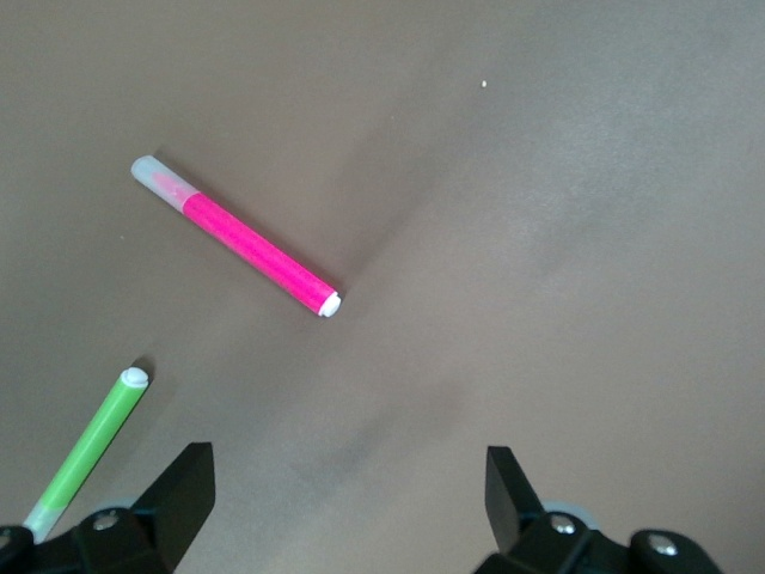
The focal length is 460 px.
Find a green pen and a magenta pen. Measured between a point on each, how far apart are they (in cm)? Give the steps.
Green pen: at (91, 447), depth ≈ 26.7 cm
Magenta pen: at (240, 240), depth ≈ 24.4 cm
Gap in the image plane ≈ 15.1 cm
Depth gap = 26.7 - 24.4 = 2.3 cm
Distance = √(gap in the image plane² + depth gap²) = √(15.1² + 2.3²) = 15.3 cm
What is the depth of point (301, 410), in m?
0.26
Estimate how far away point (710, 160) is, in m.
0.23
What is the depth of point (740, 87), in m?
0.22
